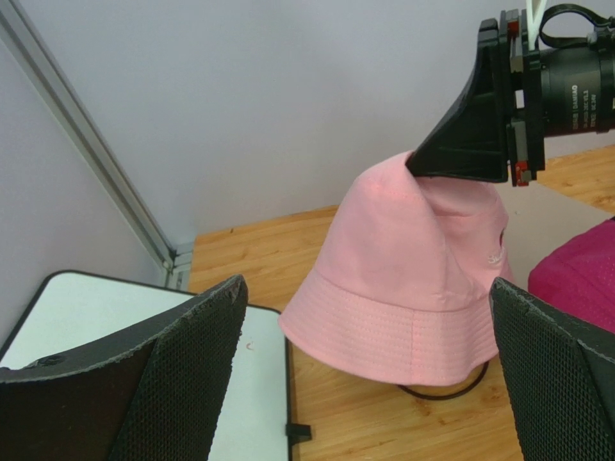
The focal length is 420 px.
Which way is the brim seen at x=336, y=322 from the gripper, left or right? left
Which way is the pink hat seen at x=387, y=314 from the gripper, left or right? right
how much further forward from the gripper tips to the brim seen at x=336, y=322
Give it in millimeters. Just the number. 91
